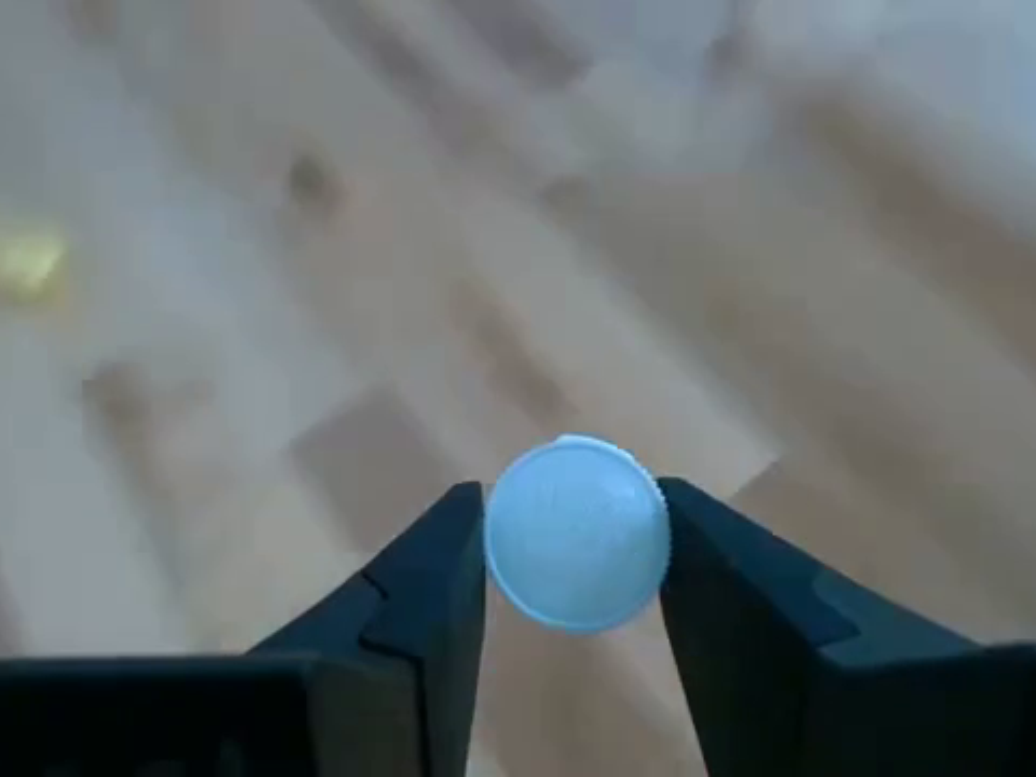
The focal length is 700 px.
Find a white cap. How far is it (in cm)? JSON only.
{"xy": [575, 532], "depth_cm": 9.6}
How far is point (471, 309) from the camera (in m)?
0.259
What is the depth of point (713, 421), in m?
0.239
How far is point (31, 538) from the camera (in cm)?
21.0
